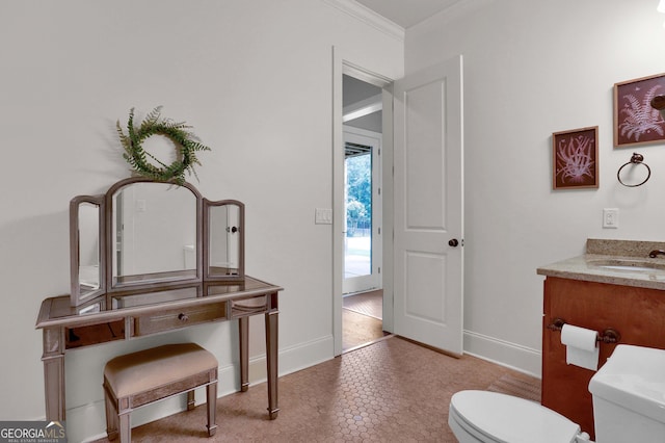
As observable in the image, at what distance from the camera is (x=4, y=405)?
61.3 inches

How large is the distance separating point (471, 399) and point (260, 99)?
2055 mm

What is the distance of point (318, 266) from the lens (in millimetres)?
2625

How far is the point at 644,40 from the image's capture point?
200cm

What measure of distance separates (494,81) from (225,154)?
2.07m

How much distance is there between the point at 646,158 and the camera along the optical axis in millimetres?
1982

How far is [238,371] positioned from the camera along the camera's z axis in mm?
2215

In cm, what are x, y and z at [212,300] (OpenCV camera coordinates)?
(-57, 37, 162)

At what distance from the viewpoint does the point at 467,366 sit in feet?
8.35

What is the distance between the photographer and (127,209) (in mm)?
1787

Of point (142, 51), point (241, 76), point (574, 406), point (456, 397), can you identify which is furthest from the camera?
point (241, 76)

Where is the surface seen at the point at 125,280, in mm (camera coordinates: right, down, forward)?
(-1046, 296, 1736)

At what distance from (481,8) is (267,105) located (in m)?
1.87

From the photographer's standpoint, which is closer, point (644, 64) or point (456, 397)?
point (456, 397)

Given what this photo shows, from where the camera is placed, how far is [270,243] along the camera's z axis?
236 centimetres

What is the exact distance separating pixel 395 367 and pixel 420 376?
8.2 inches

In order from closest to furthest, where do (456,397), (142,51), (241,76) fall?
1. (456,397)
2. (142,51)
3. (241,76)

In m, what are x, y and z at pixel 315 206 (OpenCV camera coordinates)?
(-0.13, -0.11, 2.60)

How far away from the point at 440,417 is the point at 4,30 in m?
2.85

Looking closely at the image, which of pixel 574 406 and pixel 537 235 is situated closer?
pixel 574 406

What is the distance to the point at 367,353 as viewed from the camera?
110 inches

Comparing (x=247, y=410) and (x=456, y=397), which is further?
(x=247, y=410)

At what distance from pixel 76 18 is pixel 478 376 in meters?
3.15
